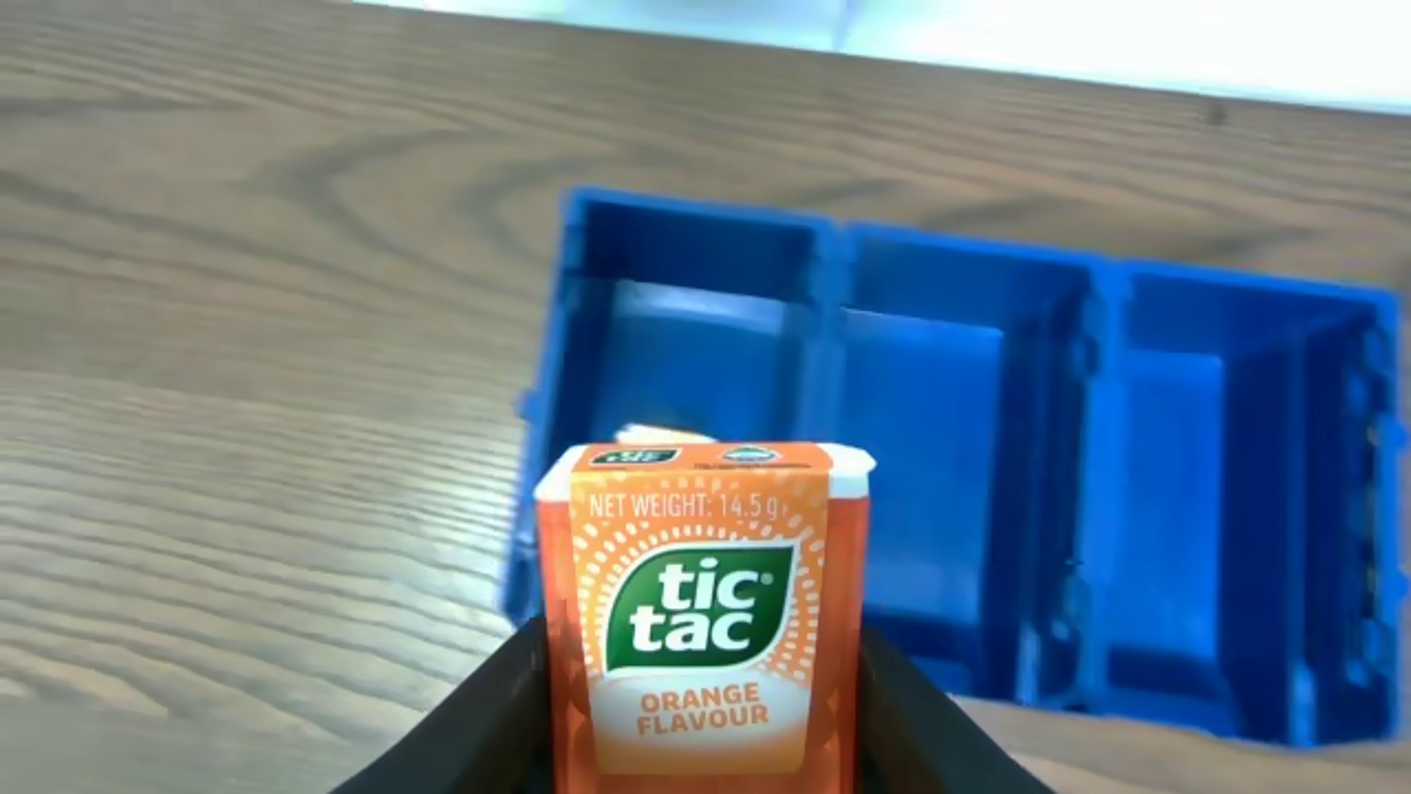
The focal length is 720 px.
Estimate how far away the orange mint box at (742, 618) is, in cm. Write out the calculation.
True size ~ 3.6 cm
Endpoints: (547, 618), (858, 618)
Size in the image = 858 - 547 = 311 px
Depth = focal length * true size / size in the image = 720 * 3.6 / 311 = 8.3 cm
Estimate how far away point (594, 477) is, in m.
0.081
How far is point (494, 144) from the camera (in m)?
0.357
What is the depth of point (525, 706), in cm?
7.7
